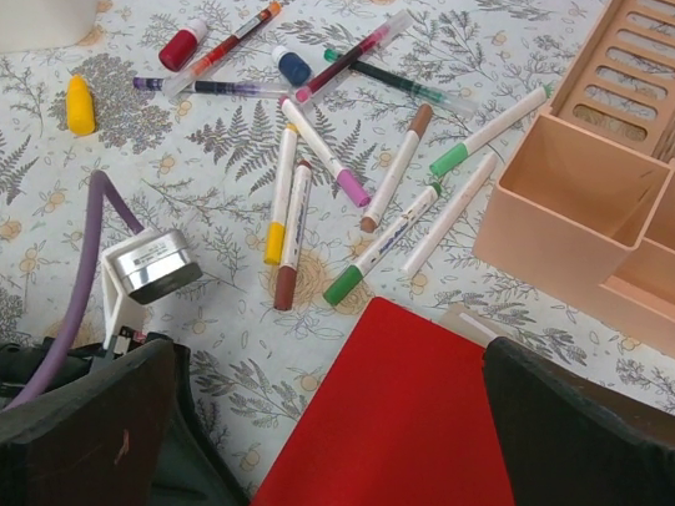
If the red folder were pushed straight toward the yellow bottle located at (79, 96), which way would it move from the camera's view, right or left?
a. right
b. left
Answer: b
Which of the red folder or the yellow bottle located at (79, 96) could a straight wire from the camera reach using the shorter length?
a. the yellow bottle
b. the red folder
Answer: b
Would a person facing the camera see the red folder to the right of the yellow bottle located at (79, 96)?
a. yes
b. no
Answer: b
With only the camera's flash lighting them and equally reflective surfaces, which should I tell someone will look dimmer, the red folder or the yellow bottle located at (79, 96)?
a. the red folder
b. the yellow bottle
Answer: b
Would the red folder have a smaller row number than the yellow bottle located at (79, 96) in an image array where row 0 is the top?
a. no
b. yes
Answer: a
